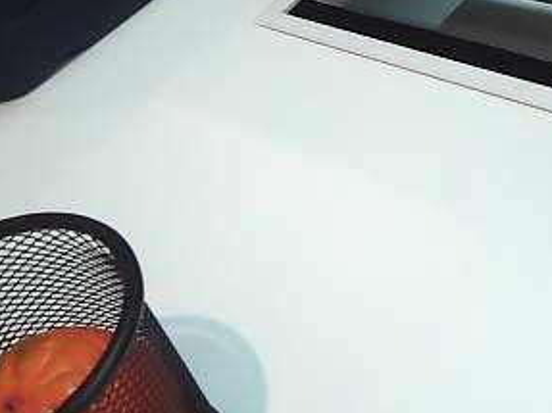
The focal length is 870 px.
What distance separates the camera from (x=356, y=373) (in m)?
0.318

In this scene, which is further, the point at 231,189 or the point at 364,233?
the point at 231,189

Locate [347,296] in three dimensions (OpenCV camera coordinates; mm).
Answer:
(28, 36, 345)

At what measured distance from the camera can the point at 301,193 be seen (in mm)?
394

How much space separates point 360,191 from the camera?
384mm

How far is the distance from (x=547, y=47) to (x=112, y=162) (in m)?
0.224

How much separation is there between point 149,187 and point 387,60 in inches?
5.36

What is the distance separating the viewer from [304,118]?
1.415 feet

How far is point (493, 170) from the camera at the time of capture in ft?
1.209

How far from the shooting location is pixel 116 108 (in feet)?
1.594

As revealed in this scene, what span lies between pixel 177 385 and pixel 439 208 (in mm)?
143

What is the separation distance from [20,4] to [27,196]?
115mm

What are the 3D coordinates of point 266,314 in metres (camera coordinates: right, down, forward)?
(-0.004, 0.043, 0.351)

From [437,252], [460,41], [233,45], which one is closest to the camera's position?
[437,252]

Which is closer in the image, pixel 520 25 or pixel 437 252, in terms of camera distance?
pixel 437 252

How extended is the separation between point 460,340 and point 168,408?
11.1cm

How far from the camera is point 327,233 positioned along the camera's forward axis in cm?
37.2

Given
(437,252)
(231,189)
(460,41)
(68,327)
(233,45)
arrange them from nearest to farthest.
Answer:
1. (68,327)
2. (437,252)
3. (231,189)
4. (460,41)
5. (233,45)

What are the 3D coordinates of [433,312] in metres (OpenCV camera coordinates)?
(0.059, 0.040, 0.327)

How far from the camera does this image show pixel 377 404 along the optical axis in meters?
0.306

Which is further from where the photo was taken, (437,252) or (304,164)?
(304,164)

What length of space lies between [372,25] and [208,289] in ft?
0.602

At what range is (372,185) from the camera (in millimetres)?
384
